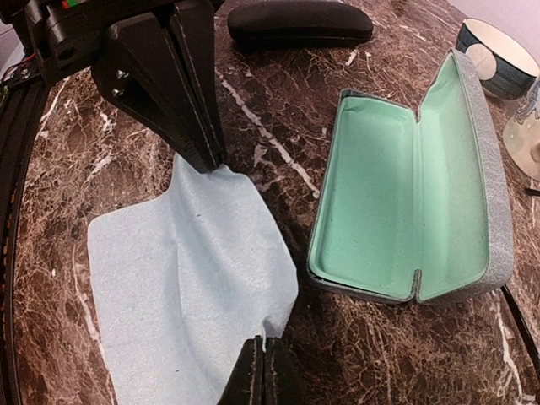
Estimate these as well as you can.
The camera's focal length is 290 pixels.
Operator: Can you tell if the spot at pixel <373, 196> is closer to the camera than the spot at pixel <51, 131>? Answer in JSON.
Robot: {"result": true}
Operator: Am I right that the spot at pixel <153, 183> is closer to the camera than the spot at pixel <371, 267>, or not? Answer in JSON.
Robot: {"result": false}
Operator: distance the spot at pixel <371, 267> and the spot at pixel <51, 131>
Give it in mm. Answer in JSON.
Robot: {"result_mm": 294}
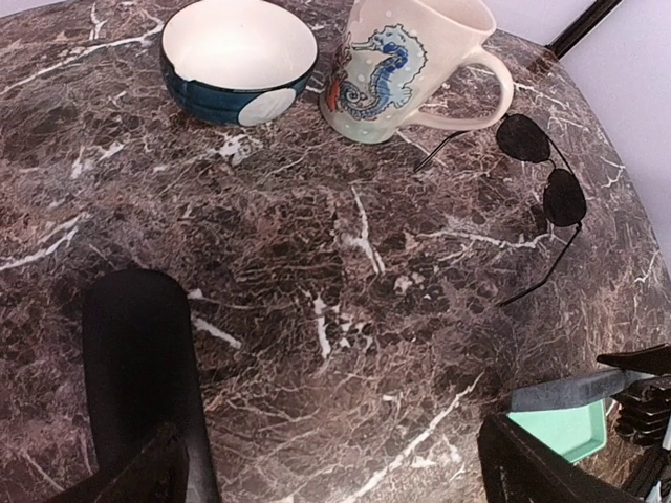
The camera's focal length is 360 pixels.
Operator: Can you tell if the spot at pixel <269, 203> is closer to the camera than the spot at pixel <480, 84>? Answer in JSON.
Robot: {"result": true}
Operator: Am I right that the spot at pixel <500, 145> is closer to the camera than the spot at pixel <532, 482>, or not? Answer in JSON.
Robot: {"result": false}
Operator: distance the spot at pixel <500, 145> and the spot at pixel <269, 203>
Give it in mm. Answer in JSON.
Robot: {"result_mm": 274}
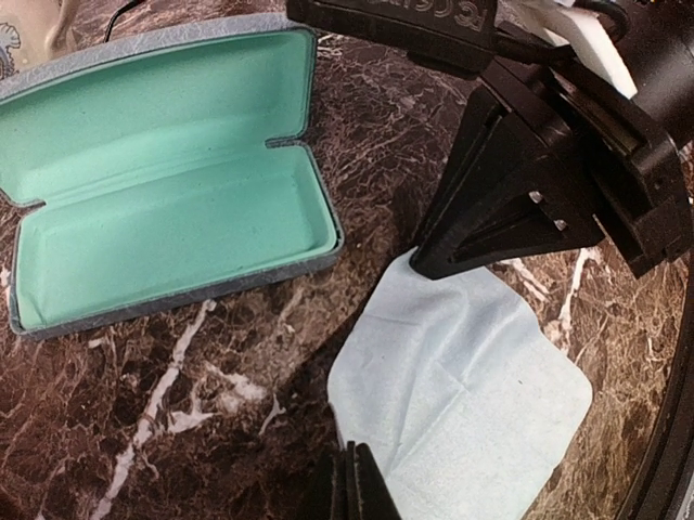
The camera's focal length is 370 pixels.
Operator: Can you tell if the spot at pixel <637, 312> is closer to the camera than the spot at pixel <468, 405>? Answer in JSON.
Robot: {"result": false}
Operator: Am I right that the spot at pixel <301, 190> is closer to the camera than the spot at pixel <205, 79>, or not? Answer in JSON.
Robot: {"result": false}
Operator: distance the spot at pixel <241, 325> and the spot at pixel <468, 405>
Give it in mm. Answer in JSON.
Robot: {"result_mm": 104}
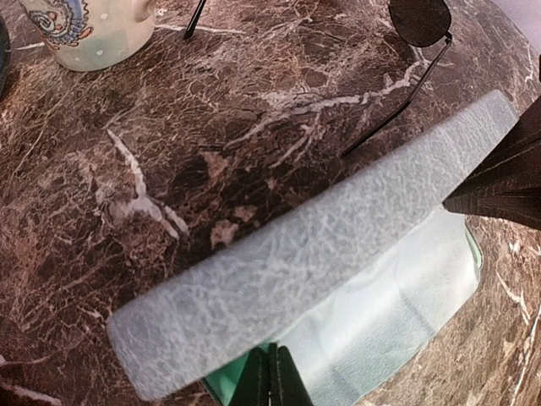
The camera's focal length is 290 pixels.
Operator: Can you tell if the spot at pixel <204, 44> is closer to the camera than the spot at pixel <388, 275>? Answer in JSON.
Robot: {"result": false}
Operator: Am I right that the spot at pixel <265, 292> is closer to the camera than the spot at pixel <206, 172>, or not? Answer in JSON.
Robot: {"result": true}
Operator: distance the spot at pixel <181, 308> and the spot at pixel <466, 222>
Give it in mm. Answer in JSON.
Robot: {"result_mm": 192}
